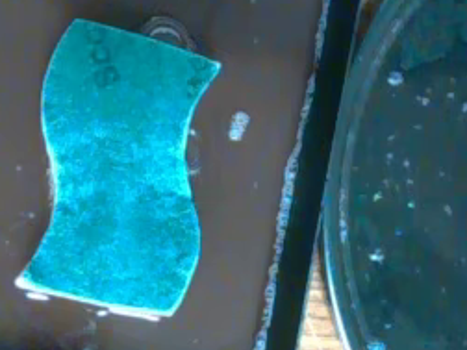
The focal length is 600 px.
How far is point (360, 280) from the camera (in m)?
0.30
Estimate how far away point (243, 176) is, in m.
0.29
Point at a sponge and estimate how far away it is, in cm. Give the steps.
Pixel: (126, 84)
Opposite edges: (102, 305), (140, 36)
Size in pixels = √((140 - 102)² + (305 - 36)²) = 272 px
Actual size ≈ 11.4 cm
Distance from the camera = focal length × actual size / size in pixels = 600 × 11.4 / 272 = 25.1 cm
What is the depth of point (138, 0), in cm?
28.3
